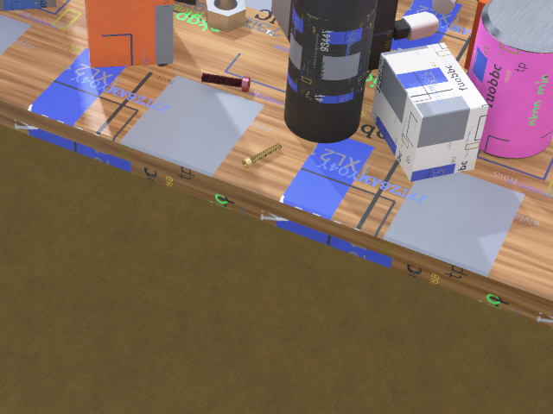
Prompt: Estimate depth: pixel (153,370).
Response: 71.0 inches, roughly.

Prompt: The box at (428,111) vs pixel (541,399), which is nearer the lens?
Response: The box at (428,111) is closer to the camera.

Prompt: Between the box at (428,111) and pixel (450,258), what's the distance?
Response: Somewhere around 4.2 inches.

